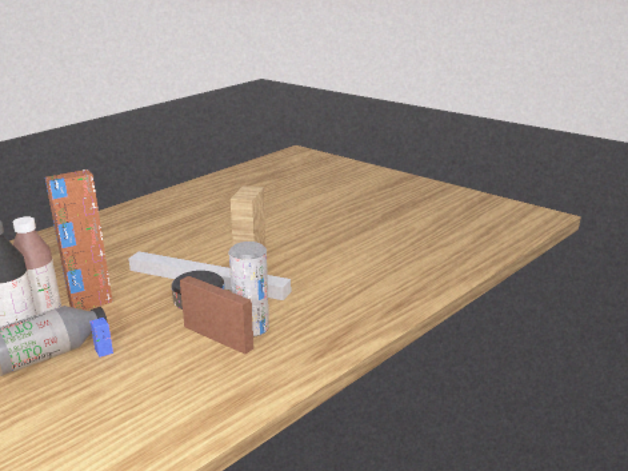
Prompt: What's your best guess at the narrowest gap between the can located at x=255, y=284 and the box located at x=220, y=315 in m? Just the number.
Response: 0.012

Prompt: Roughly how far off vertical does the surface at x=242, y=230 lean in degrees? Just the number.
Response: 0

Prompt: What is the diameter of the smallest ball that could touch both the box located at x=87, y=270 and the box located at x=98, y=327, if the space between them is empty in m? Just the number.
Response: 0.126

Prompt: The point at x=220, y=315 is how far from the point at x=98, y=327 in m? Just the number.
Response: 0.172

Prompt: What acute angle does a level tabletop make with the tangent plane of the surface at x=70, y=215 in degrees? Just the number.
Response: 90

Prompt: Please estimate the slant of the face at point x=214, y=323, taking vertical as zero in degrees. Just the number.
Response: 0

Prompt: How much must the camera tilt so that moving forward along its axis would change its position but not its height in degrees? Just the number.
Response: 24

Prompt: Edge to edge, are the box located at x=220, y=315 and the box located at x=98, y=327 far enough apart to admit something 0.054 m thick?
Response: yep

